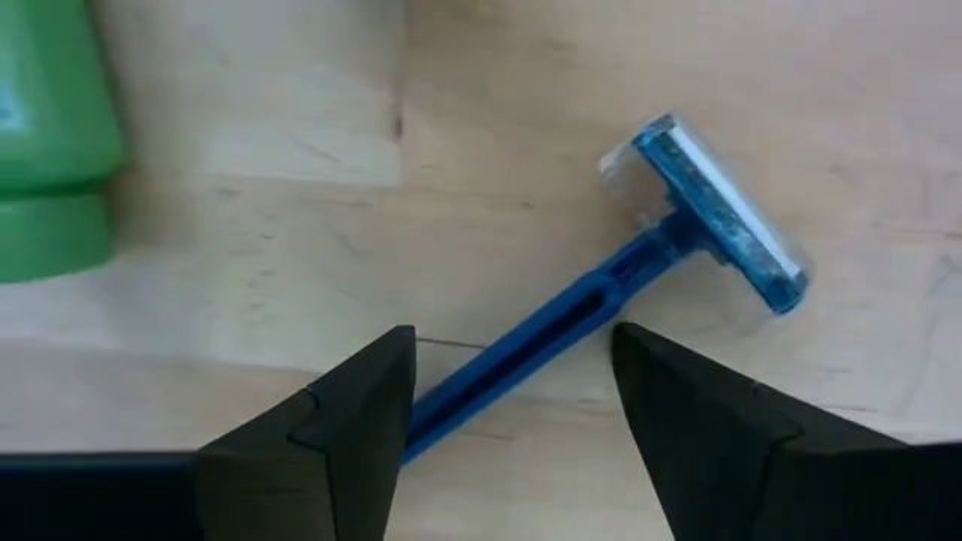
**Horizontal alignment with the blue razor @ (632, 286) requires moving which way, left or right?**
Right.

